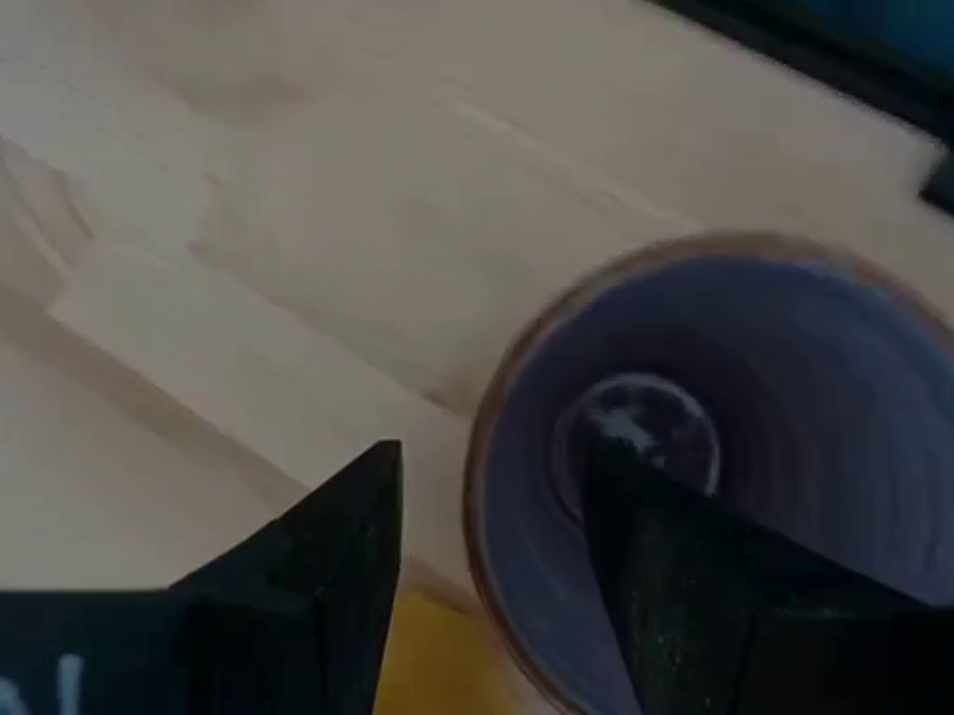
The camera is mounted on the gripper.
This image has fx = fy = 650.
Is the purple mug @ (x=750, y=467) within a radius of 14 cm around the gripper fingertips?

Yes.

